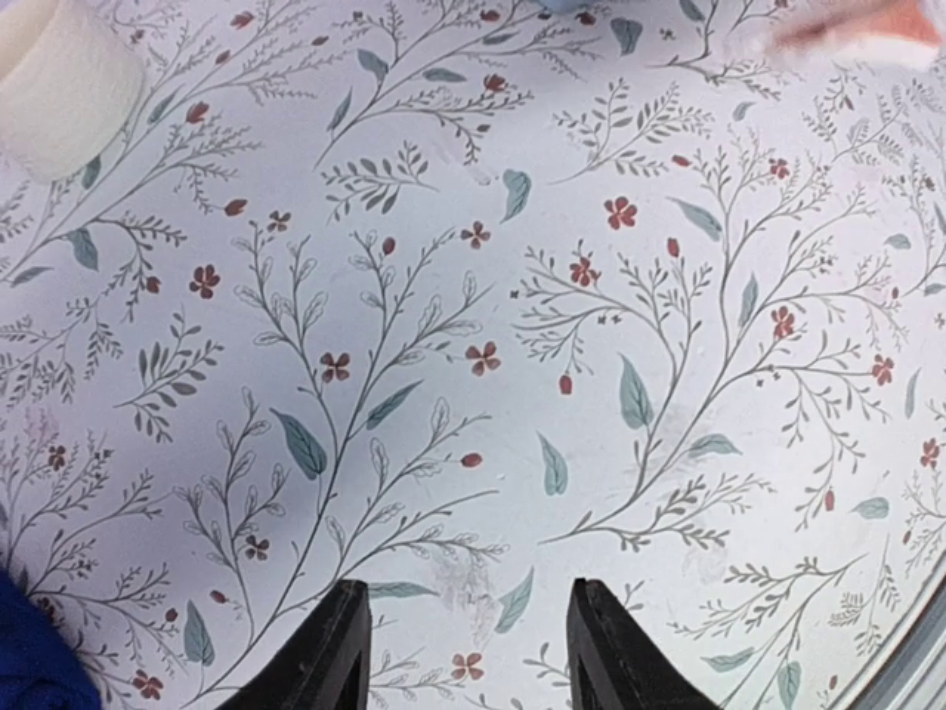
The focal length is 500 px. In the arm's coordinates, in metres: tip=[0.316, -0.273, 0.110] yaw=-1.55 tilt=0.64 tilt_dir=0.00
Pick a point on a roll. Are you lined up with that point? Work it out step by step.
Roll: pixel (70, 77)
Going straight down, the gripper lands at: (466, 527)
Offset right in the image ≈ -0.207 m
Offset up in the image ≈ 0.205 m
Image right, in the arm's axes = (cos(yaw), sin(yaw)) = (cos(-1.55), sin(-1.55)) = (0.021, -1.000)
Image up, in the arm's axes = (-sin(yaw), cos(yaw)) = (1.000, 0.021)
Move = offset right × image right + offset up × image up = -0.207 × (0.021, -1.000) + 0.205 × (1.000, 0.021) = (0.201, 0.211) m
Goal = tip + move = (0.316, -0.273) + (0.201, 0.211) = (0.517, -0.062) m
Length of the move = √(0.201² + 0.211²) = 0.291 m
Lined up (within 0.02 m)? 0.291 ≥ 0.02, so no
